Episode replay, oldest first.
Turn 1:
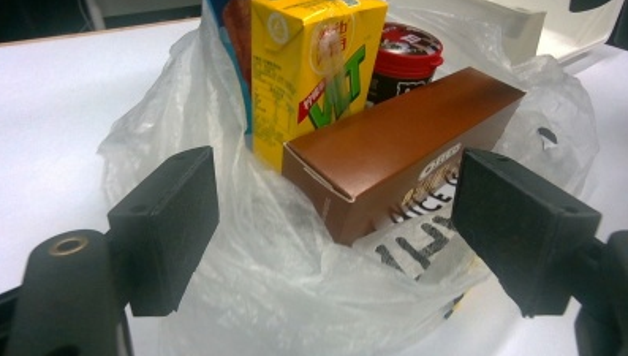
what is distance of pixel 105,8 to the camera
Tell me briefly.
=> Looking through the camera, pixel 105,8 is about 1.426 m away.
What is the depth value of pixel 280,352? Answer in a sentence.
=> By my estimate, pixel 280,352 is 0.150 m from the camera.
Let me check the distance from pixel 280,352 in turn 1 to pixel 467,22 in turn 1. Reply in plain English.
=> Straight-line distance, pixel 280,352 in turn 1 to pixel 467,22 in turn 1: 0.286 m.
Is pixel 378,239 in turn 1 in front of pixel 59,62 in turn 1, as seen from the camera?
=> Yep.
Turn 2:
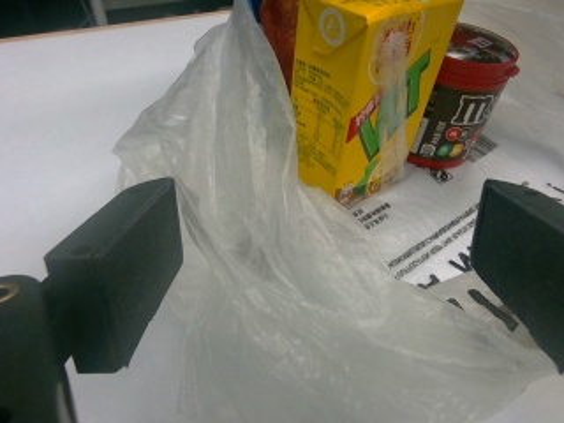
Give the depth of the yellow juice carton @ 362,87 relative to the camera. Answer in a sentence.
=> The range from the camera to the yellow juice carton @ 362,87 is 0.159 m.
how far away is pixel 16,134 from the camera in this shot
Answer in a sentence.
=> From where the picture was taken, pixel 16,134 is about 0.251 m away.
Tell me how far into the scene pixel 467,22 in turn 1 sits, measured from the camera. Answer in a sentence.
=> The estimated depth of pixel 467,22 in turn 1 from the camera is 0.286 m.
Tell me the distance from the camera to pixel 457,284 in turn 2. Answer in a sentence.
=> In camera coordinates, pixel 457,284 in turn 2 has a depth of 0.152 m.
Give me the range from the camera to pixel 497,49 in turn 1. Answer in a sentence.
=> From where the picture was taken, pixel 497,49 in turn 1 is about 0.289 m away.
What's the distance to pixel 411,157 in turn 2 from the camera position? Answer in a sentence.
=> Measured from the camera, pixel 411,157 in turn 2 is 0.251 m away.
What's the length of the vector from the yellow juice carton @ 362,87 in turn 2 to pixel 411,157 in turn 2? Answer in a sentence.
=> A straight line from the yellow juice carton @ 362,87 in turn 2 to pixel 411,157 in turn 2 would be 0.107 m long.
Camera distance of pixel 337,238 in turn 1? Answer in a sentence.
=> The distance between the lens and pixel 337,238 in turn 1 is 0.169 m.
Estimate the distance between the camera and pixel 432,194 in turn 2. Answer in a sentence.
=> Pixel 432,194 in turn 2 appears at a camera distance of 0.234 m.
